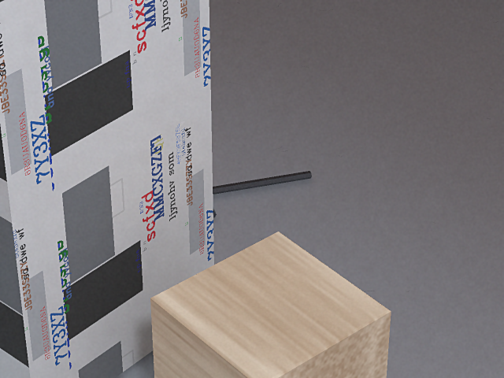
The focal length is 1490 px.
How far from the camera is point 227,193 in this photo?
25.24 inches

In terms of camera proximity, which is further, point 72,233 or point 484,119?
point 484,119

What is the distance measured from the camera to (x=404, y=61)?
73.0 centimetres

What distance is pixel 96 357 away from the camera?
0.53 metres

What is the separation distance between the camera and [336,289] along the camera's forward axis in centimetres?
50.1

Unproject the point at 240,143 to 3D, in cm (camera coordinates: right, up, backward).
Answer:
(-0.5, 2.0, -67.2)

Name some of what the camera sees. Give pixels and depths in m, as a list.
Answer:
- hex key (261, 183): 0.643 m

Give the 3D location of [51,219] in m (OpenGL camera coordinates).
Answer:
(-0.065, -0.010, -0.483)

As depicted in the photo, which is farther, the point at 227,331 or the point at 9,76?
the point at 227,331

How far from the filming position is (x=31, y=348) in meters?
0.50

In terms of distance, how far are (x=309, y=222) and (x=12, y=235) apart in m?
0.18

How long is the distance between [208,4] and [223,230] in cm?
14.3

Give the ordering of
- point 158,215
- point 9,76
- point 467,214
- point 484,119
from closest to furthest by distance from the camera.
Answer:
point 9,76, point 158,215, point 467,214, point 484,119

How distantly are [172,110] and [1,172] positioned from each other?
0.243 ft

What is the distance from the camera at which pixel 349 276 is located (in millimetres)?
596

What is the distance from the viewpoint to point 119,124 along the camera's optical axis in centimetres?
49.1

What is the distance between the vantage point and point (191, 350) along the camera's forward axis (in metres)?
0.49

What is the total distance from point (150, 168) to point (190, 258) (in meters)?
0.05
